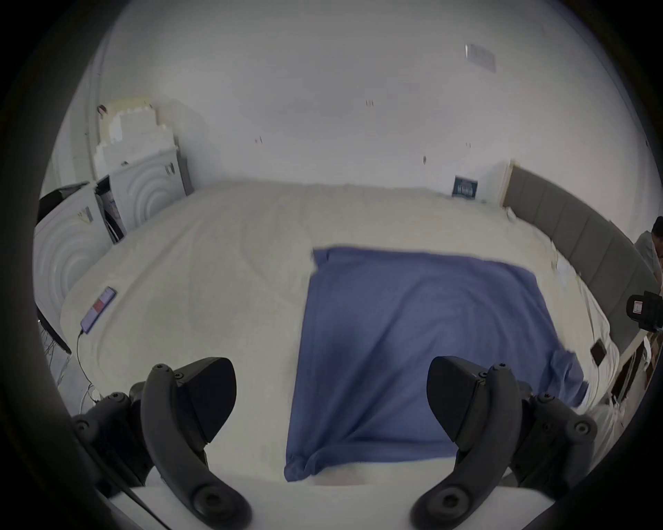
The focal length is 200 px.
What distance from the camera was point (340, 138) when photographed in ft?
3.108

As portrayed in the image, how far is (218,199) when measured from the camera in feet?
2.694

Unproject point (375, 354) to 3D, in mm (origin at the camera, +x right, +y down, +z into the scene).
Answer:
(67, 137, 277)

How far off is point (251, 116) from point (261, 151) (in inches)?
9.63

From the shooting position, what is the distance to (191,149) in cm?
100.5

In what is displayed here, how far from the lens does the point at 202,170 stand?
110.5 centimetres

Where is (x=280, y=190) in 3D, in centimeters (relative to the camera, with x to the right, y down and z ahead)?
(-25.9, -37.7, 91.0)

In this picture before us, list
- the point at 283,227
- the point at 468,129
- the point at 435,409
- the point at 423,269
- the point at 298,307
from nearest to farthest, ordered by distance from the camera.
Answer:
the point at 435,409 < the point at 298,307 < the point at 423,269 < the point at 283,227 < the point at 468,129

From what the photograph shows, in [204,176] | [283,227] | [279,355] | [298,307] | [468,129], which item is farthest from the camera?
[204,176]

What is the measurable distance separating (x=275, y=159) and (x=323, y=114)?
15.63 inches

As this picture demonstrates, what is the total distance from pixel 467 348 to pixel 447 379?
289 mm

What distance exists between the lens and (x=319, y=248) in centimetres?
48.3

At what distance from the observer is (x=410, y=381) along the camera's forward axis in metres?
0.238

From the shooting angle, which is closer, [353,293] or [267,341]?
[267,341]

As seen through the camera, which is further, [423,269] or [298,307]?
[423,269]

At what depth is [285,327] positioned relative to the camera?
31.4cm

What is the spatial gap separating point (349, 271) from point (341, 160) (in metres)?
0.867

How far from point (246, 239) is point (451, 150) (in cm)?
117.8

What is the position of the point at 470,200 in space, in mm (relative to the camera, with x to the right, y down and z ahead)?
(824, -387, 941)

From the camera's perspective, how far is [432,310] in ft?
1.118

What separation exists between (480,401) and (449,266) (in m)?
0.459

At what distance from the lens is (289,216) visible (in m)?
0.638

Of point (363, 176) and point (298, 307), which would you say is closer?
point (298, 307)
